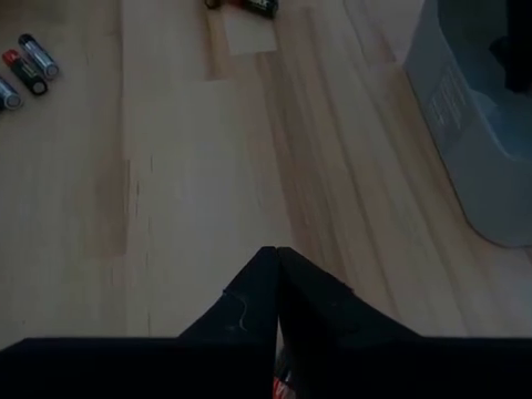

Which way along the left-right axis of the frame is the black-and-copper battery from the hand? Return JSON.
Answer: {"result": "left"}
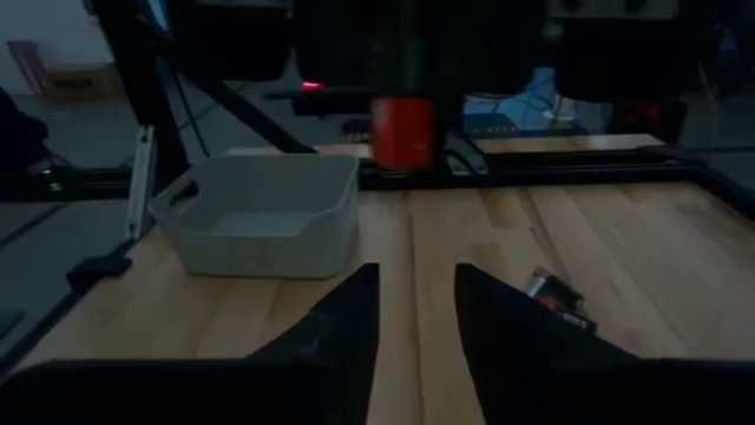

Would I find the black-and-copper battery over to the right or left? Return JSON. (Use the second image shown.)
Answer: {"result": "right"}
